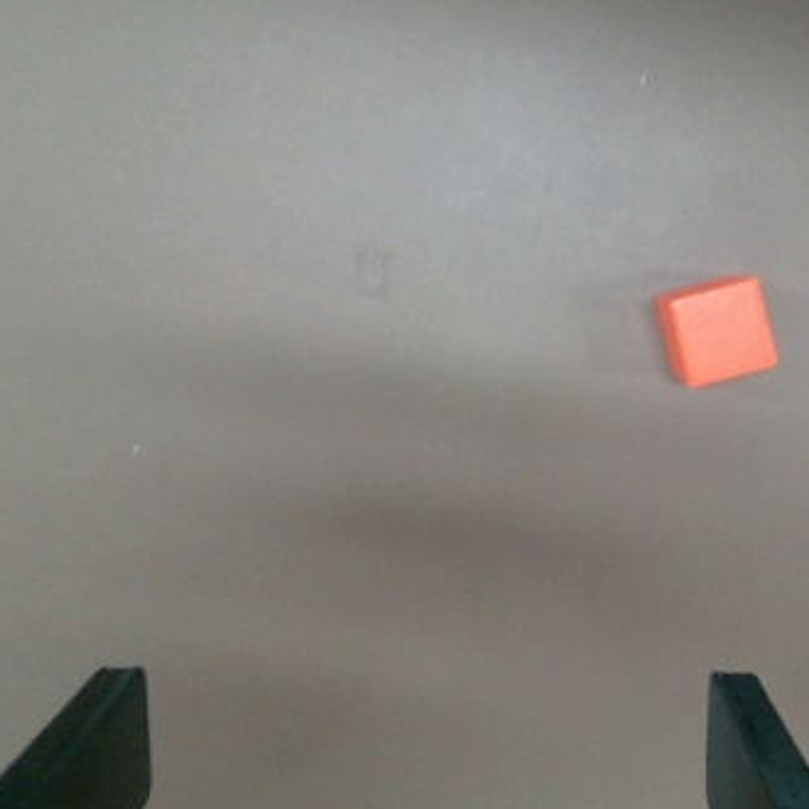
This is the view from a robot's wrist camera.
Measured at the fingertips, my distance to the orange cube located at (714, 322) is 38 centimetres.
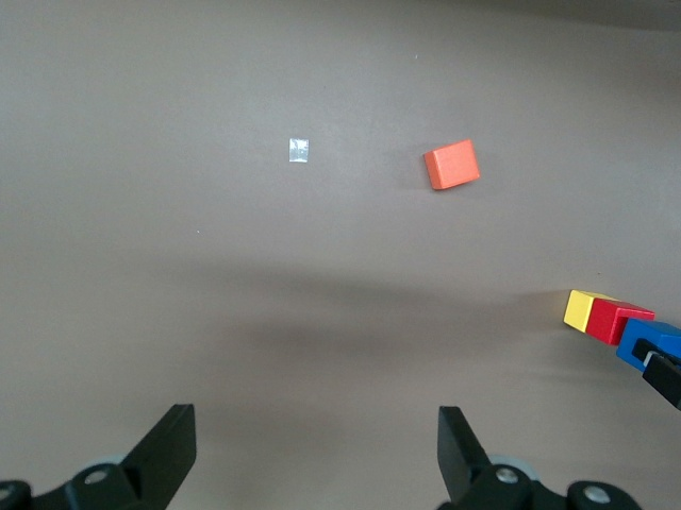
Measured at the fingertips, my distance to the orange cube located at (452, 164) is 41 centimetres.
